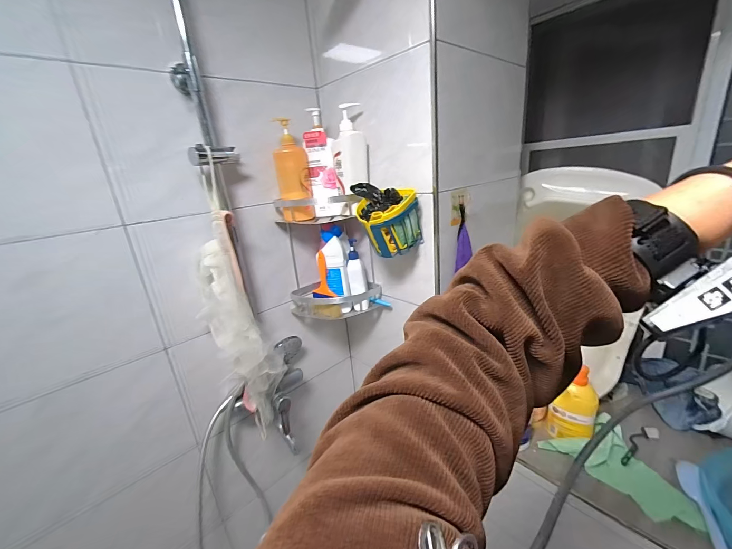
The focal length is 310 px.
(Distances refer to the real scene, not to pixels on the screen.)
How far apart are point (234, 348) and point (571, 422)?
1.063 metres

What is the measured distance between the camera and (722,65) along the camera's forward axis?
96.3 centimetres

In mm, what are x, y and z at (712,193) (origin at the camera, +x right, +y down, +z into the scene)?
(227, -53, 206)

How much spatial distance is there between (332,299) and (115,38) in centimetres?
74.1

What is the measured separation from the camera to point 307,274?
3.359 feet

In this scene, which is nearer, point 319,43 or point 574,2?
point 319,43

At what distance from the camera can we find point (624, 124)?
4.535 ft

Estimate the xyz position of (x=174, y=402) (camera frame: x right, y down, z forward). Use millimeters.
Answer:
(-495, 331, 815)

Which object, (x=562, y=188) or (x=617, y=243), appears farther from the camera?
(x=562, y=188)

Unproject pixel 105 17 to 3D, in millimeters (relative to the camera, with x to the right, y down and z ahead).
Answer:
(-503, -496, 608)

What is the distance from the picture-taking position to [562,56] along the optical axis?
1283 millimetres

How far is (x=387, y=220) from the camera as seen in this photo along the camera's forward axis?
713 mm

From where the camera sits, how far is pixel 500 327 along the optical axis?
233 mm

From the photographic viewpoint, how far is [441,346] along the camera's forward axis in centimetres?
23.2

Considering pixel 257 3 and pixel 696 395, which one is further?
pixel 696 395

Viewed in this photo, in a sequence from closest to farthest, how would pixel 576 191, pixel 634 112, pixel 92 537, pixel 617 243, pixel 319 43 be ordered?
pixel 617 243, pixel 92 537, pixel 319 43, pixel 576 191, pixel 634 112

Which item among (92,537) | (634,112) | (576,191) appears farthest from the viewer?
(634,112)

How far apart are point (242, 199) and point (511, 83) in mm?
798

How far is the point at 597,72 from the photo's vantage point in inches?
51.20

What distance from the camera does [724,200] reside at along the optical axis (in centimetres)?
20.4

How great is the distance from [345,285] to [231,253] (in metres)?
0.326

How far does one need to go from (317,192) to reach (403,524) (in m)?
0.831

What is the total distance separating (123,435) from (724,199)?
1.029 m
